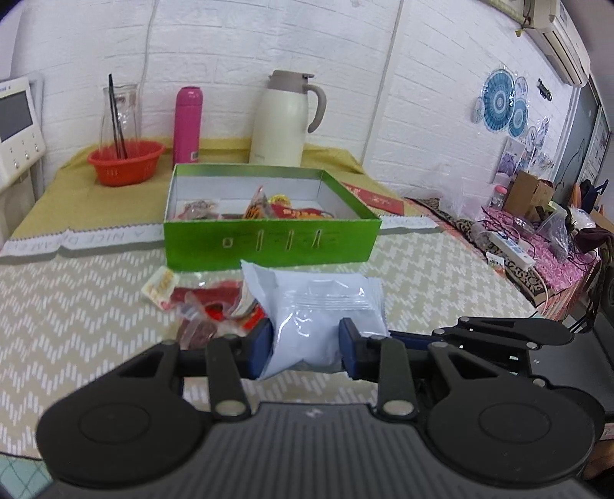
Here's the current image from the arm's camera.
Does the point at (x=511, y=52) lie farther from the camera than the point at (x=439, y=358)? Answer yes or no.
yes

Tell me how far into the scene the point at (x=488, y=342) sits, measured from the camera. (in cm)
Estimated at 15.1 cm.

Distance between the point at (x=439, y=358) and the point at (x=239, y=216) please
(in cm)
About 38.0 cm apart.

